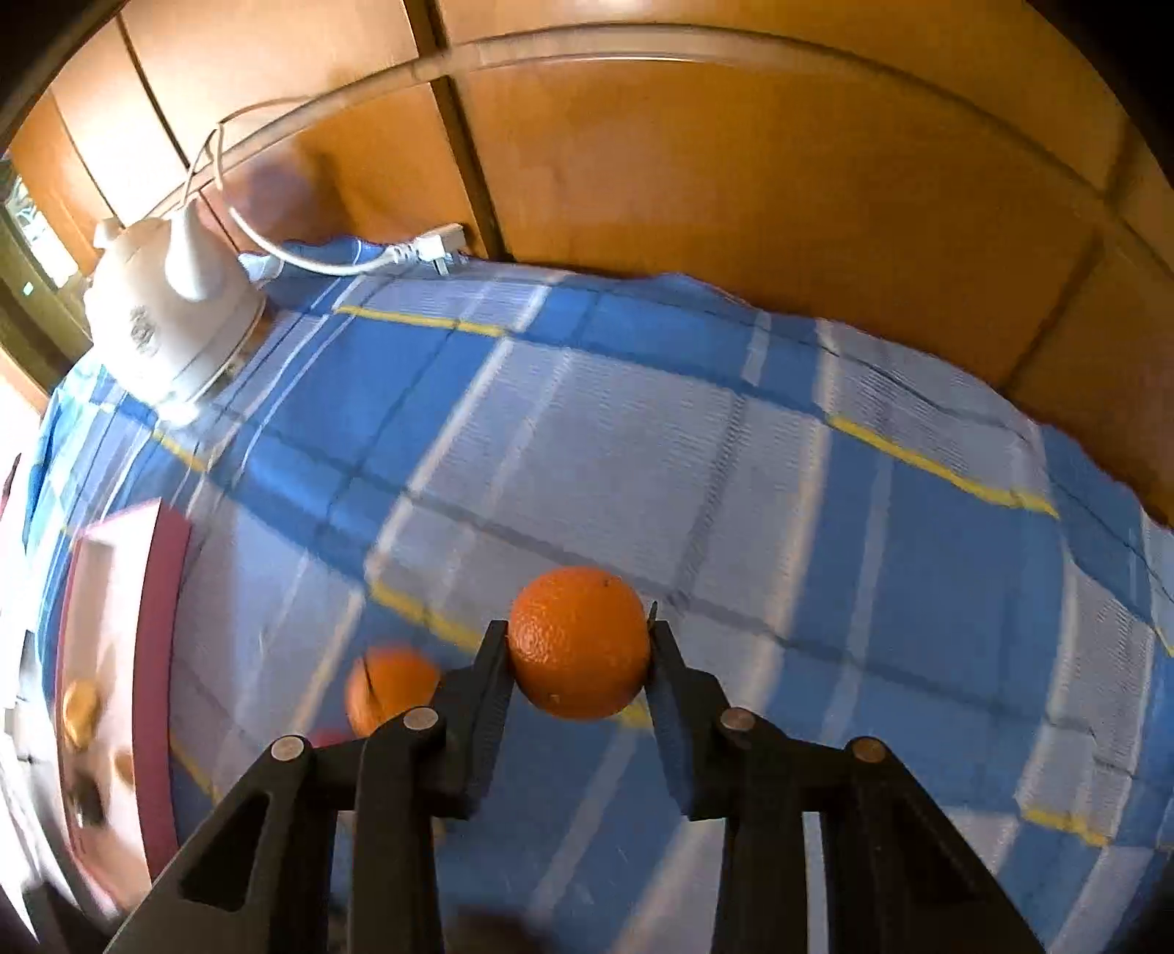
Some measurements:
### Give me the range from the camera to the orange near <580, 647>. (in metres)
About 0.10 m.

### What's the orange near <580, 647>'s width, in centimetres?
Something like 3 cm.

